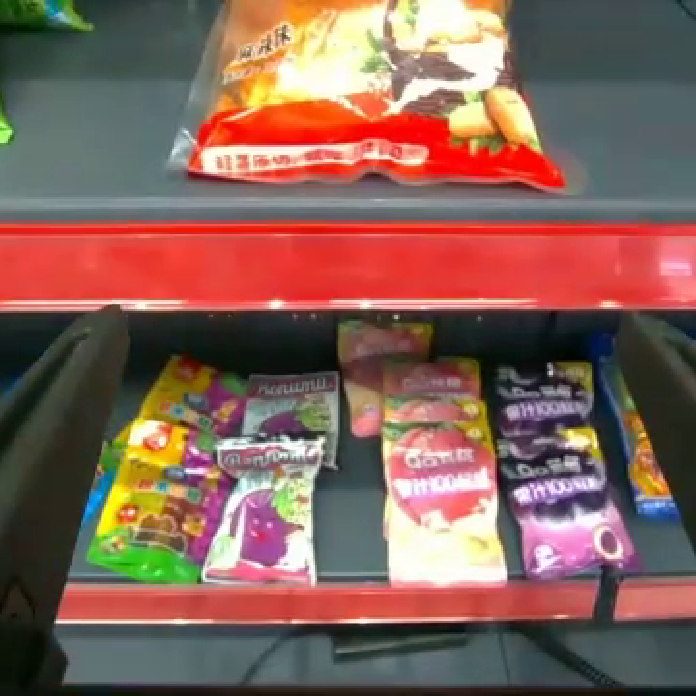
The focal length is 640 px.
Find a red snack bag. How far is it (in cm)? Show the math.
Location: (376, 87)
Endpoints: (196, 85), (523, 95)
Span in pixels = √((523 − 196)² + (95 − 85)²) = 327 px
Actual span ≈ 15.5 cm
Depth = focal length × actual span / span in pixels = 640 × 15.5 / 327 = 30.3 cm
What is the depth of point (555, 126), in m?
0.343
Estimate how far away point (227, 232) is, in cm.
28.2
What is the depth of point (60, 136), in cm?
33.0
